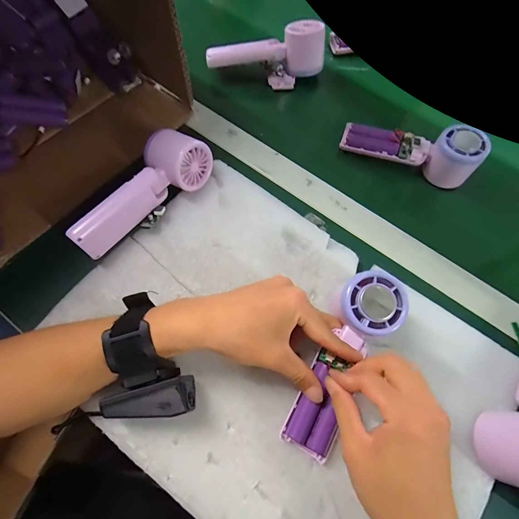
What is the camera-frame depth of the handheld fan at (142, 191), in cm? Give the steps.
Opposite edges: (198, 139), (92, 259)
Actual size parallel to the image plane ≈ 16.9 cm
Apparent size = √((198 - 92)² + (259 - 139)²) = 160 px
Focal length ≈ 300 px
Depth = focal length · actual size / apparent size = 300 · 16.9 / 160 = 31.7 cm
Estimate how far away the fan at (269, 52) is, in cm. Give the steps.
Opposite edges: (207, 67), (325, 30)
Actual size parallel to the image plane ≈ 17.4 cm
Apparent size = √((325 - 207)² + (67 - 30)²) = 124 px
Depth = focal length · actual size / apparent size = 300 · 17.4 / 124 = 42.1 cm
